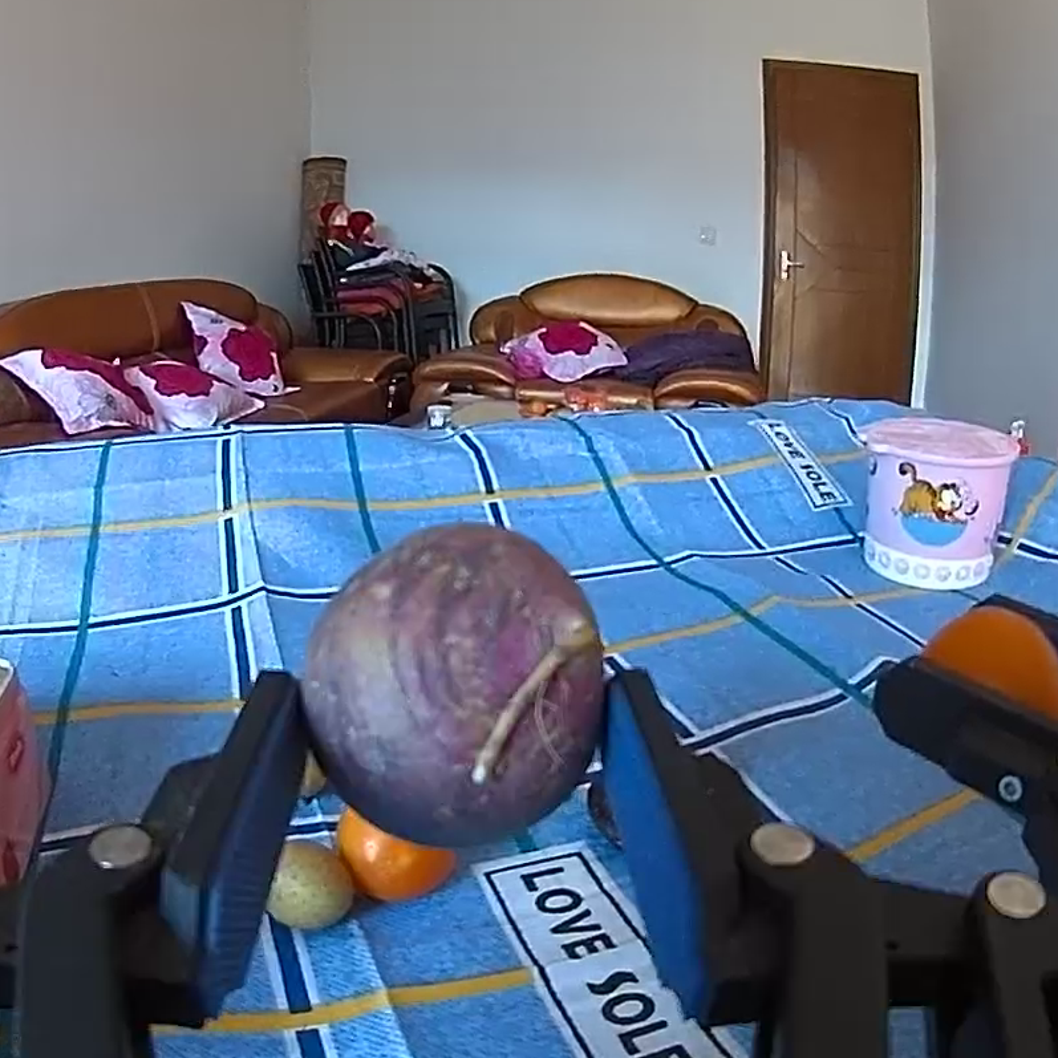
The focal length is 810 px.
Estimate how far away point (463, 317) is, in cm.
440.4
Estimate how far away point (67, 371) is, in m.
2.214
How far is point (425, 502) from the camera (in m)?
0.476
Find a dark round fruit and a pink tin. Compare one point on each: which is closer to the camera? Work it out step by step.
Dark round fruit: at (449, 688), depth ≈ 10.1 cm
Pink tin: at (936, 478), depth ≈ 39.6 cm
Depths: 10.1 < 39.6
Closer to the camera: dark round fruit
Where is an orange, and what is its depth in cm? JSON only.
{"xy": [390, 867], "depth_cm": 20.0}
